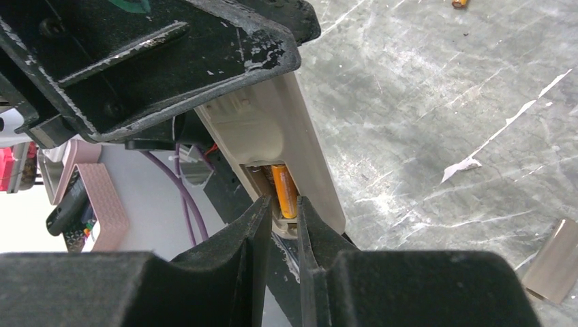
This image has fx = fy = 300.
distance camera the orange battery at <285, 187>
Use inches. No need to be exact. Reply in plain English. -> It's roughly 6in from the lens.
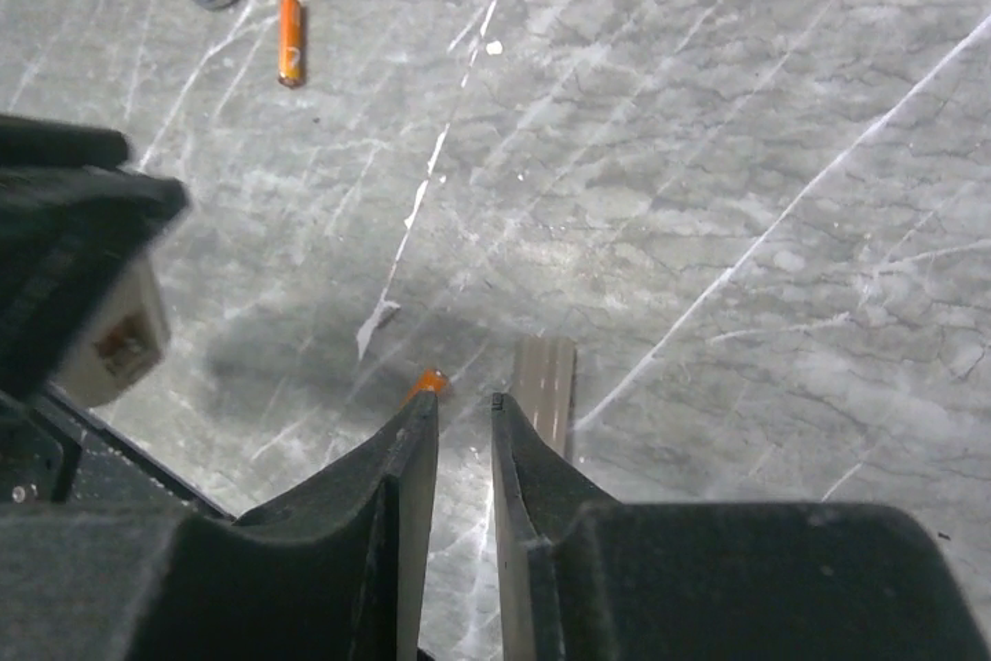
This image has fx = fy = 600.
distance camera the orange battery at <292, 76>
Use inches. No need to be exact. Reply in plain English. -> It's roughly 12in from the lens.
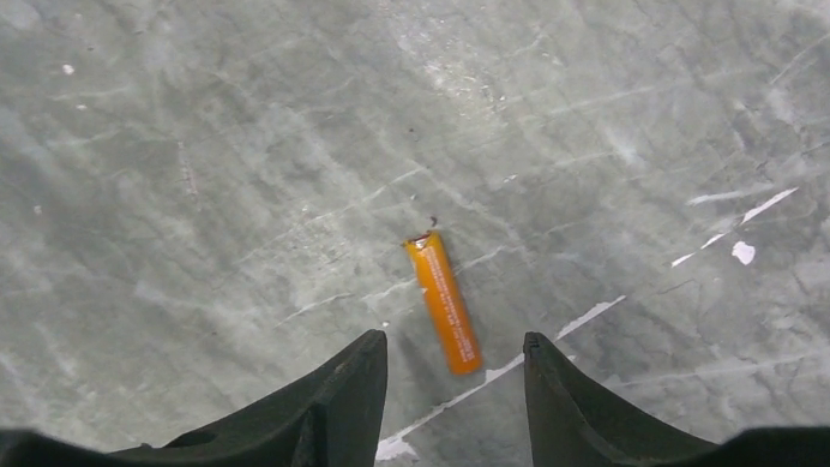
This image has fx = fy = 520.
distance camera the orange battery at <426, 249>
Use inches. No need to be exact. Reply in plain English. -> It's roughly 6in from the lens.
